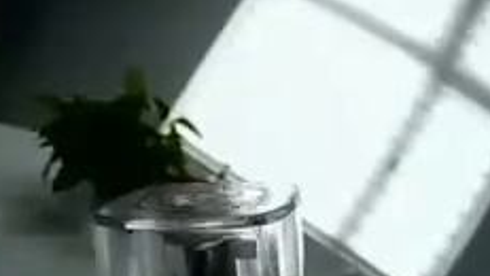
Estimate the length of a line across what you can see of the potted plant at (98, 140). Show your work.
Actual span ≈ 32.1 cm
Edges: (50, 154), (180, 119)
Apparent span = √((180 - 50)² + (154 - 119)²) = 135 px
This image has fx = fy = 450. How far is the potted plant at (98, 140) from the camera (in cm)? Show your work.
Depth = focal length × actual span / apparent span = 450 × 32.1 / 135 = 107.0 cm
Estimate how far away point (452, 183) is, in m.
2.06
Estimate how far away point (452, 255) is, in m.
2.04
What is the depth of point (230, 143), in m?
2.39
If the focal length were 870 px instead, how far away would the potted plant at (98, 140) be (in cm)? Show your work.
Depth = focal length × actual span / apparent span = 870 × 32.1 / 135 = 206.9 cm
